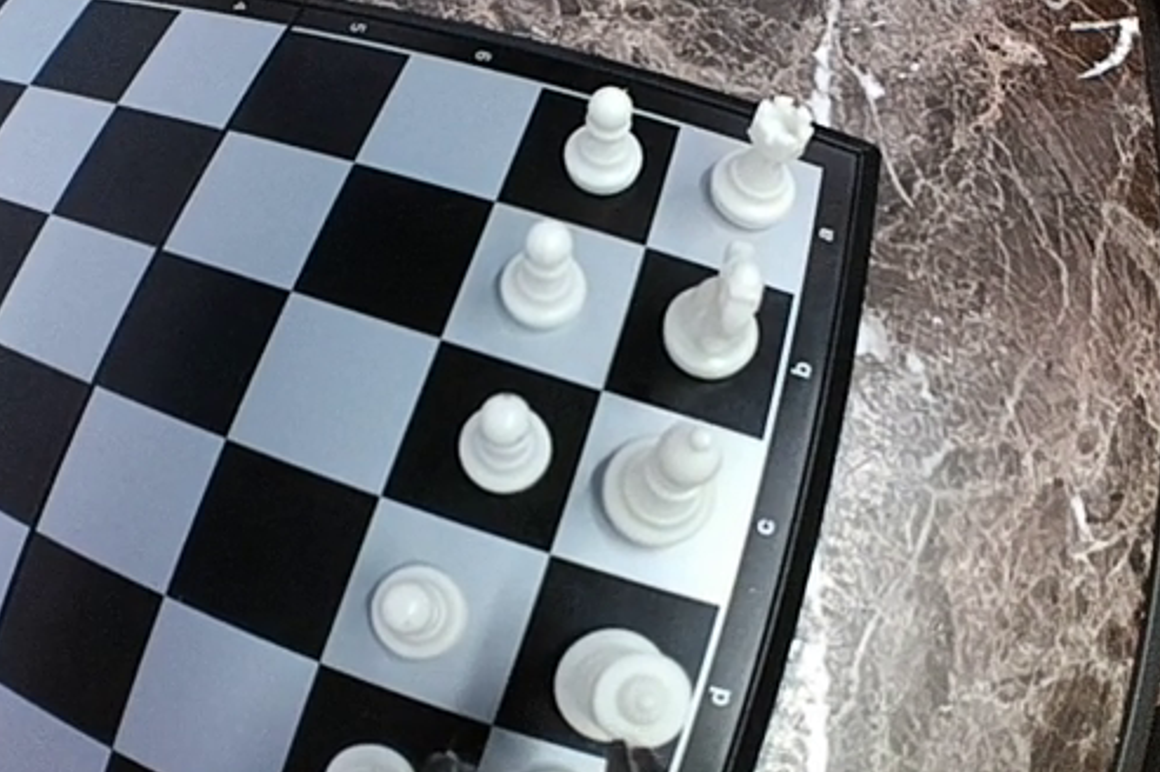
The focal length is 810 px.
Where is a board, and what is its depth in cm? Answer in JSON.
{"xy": [154, 330], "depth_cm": 15.1}
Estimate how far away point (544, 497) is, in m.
0.141
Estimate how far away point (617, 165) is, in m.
0.157
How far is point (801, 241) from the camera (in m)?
0.160
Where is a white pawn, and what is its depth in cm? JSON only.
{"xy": [603, 154], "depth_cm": 15.6}
